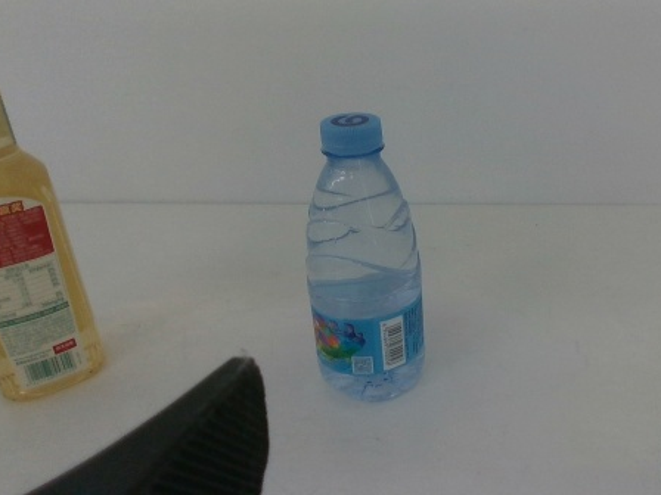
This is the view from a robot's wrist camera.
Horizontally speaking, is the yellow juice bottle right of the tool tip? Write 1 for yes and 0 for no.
0
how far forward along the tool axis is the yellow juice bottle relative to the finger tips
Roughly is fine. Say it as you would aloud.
Twenty-four centimetres.
